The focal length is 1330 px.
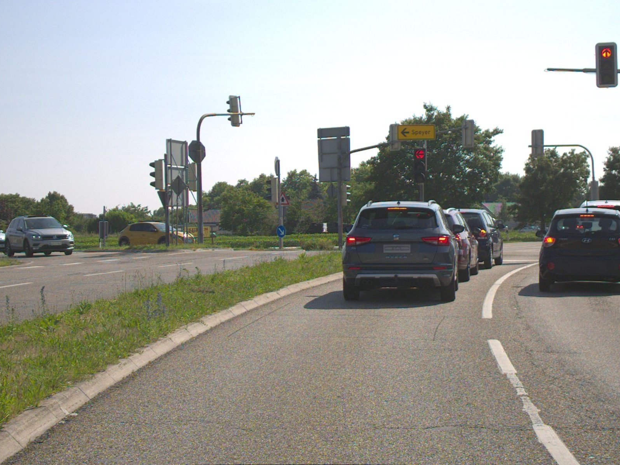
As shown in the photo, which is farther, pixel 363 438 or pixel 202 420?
pixel 202 420

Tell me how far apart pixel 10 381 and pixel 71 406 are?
635mm

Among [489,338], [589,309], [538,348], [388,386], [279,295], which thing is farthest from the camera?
[279,295]

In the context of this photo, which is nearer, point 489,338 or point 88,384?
point 88,384

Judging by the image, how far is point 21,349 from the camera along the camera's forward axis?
39.2 ft

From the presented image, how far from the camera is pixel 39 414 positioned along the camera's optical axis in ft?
29.2

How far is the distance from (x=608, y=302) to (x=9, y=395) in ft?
44.5

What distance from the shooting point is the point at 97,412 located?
9.55m

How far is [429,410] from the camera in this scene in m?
9.79

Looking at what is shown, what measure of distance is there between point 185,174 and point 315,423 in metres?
43.8

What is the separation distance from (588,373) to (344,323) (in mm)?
5283

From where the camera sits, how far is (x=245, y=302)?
61.8ft

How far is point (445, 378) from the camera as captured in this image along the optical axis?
11.7 m

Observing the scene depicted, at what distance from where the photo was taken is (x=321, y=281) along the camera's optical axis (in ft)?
82.7

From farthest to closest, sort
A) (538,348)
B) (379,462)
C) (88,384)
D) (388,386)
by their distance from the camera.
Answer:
(538,348)
(388,386)
(88,384)
(379,462)

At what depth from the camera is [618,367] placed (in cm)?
1252

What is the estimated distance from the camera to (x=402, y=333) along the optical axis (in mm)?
15725

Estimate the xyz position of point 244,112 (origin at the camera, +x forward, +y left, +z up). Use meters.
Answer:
(57.98, 2.86, 5.18)

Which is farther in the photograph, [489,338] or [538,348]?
[489,338]

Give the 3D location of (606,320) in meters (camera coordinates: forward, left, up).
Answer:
(17.59, -3.91, -1.15)

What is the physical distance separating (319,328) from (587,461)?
8.39 m

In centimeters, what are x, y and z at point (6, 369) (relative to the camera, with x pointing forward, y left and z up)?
(1050, 241, -108)

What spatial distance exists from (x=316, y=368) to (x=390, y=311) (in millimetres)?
6724
